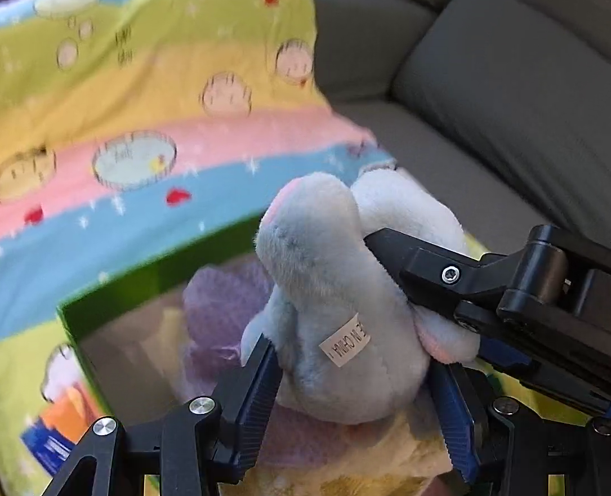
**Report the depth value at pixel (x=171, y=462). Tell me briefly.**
Around 2.3 in.

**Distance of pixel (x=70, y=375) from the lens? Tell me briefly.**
Approximately 7.5 in.

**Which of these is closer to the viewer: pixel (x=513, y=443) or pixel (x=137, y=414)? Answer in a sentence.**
The closer one is pixel (x=513, y=443).

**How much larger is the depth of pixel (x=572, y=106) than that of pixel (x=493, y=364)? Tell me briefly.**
12.2 in, approximately.

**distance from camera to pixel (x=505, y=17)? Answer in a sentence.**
That's 19.7 in.

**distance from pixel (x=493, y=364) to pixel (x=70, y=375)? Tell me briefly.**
Around 10.1 in, point to point.

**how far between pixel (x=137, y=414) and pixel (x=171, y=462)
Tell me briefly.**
Straight line: 5.7 in.

